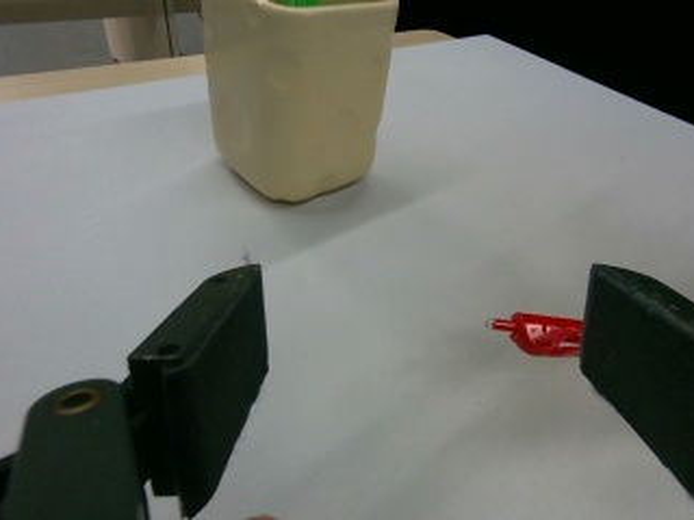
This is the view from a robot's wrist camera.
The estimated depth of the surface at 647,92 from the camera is 798 millimeters.
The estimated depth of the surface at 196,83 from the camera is 410 millimeters.
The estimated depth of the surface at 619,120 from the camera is 455 millimeters.
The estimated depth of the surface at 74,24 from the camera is 1955 millimeters.
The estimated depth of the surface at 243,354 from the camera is 88 millimeters.
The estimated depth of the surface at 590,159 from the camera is 384 millimeters.
